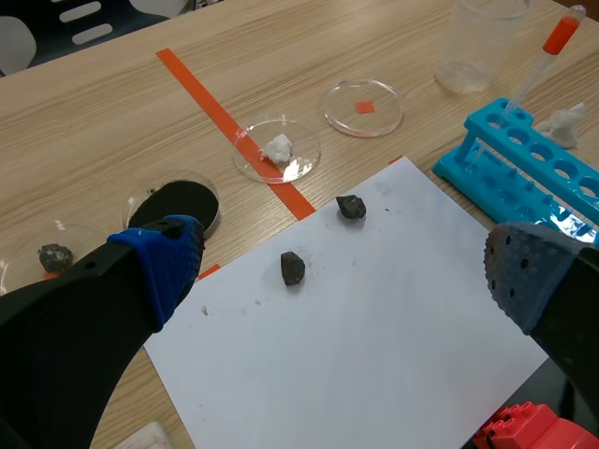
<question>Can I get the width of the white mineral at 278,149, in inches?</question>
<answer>1.1 inches</answer>
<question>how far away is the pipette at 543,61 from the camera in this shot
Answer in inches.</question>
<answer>10.4 inches</answer>
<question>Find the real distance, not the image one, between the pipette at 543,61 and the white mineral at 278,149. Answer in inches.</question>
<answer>9.0 inches</answer>
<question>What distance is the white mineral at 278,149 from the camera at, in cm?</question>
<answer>36.9 centimeters</answer>
